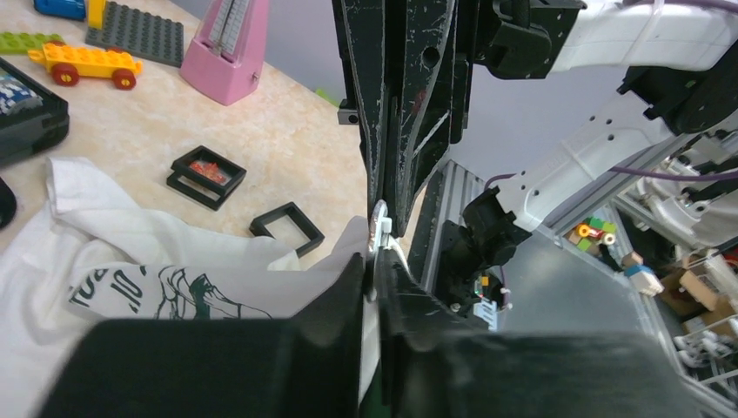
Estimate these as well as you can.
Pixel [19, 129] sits 36 centimetres from the camera.
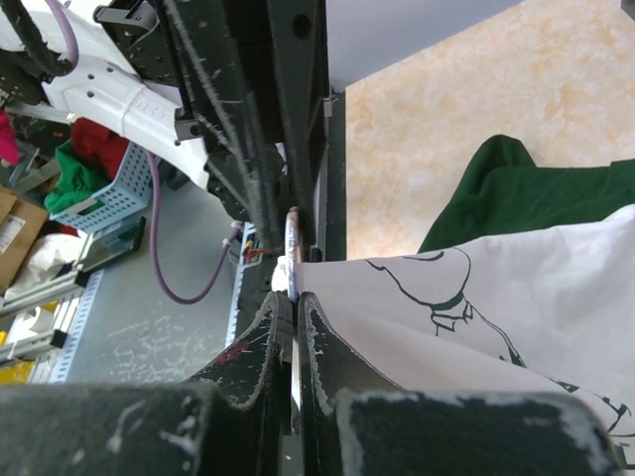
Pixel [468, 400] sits 3 centimetres from the camera.
